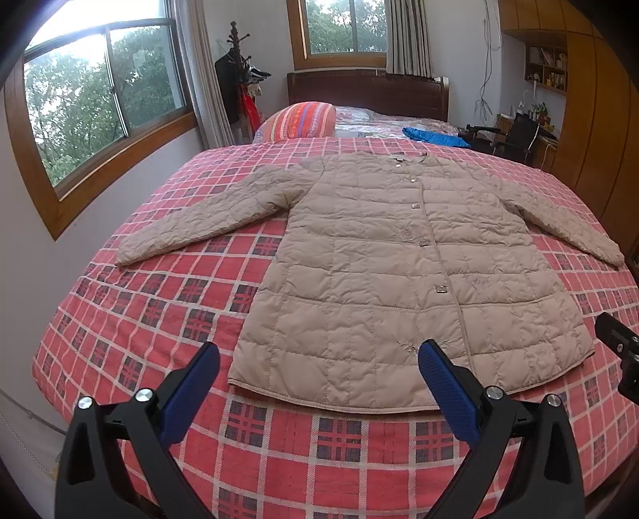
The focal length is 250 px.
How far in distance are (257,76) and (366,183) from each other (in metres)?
2.138

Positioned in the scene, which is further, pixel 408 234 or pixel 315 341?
pixel 408 234

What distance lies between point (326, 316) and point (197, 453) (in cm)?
22.0

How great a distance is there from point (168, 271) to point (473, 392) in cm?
43.9

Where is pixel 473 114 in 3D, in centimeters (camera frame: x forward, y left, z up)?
(191.1, -170.4, 175.6)

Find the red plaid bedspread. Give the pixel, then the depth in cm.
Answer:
(167,303), 32.1 cm

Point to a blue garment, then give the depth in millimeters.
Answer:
(435, 137), 1426 millimeters

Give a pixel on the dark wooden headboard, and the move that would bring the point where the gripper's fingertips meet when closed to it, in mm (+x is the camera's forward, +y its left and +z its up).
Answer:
(368, 90), offset (1888, -500, 1937)

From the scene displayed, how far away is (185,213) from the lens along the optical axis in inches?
18.33

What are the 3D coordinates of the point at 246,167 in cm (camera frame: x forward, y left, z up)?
(61.0, 20.4, 28.8)

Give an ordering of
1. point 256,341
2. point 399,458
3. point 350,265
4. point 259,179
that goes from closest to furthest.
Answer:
1. point 399,458
2. point 256,341
3. point 350,265
4. point 259,179

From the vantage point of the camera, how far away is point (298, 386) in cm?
22.8

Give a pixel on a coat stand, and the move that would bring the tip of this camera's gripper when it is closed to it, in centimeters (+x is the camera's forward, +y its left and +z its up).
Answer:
[239,80], offset (145.4, 71.5, 172.4)

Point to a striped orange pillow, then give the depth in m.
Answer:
(303, 119), 1.317 m

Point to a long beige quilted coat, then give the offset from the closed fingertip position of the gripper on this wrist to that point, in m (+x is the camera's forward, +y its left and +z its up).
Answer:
(403,272), offset (0.194, -0.115, 0.034)

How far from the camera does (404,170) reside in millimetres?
527

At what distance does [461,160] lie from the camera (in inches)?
22.65

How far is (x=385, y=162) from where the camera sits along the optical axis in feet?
1.828

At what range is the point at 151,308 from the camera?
31.7 cm

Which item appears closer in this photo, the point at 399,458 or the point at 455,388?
the point at 455,388

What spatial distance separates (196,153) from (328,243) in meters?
1.811

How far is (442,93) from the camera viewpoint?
183.0 cm

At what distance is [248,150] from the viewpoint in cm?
72.5
